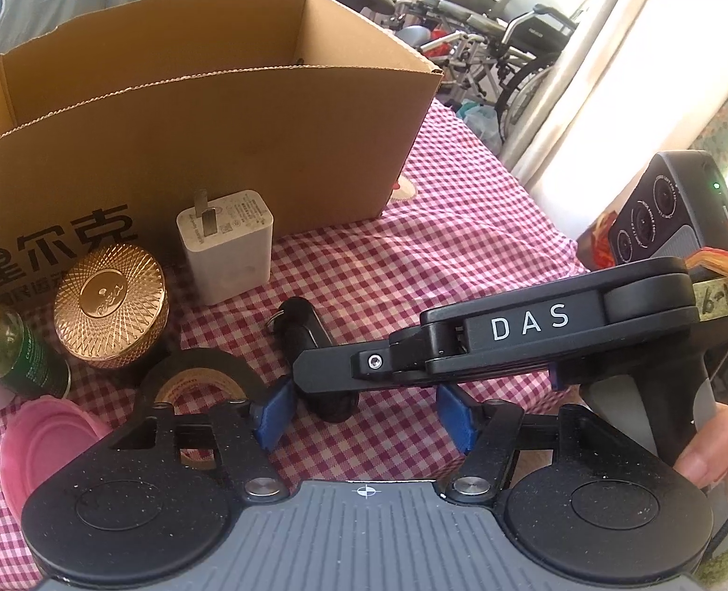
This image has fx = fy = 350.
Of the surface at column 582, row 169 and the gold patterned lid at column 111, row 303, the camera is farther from the surface at column 582, row 169.
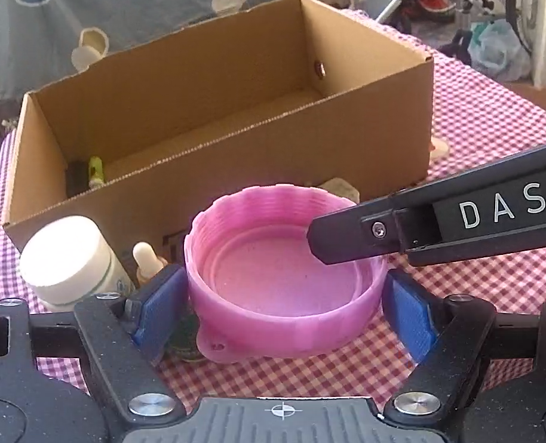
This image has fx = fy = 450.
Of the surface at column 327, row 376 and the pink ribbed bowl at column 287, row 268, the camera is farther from the surface at column 327, row 376.
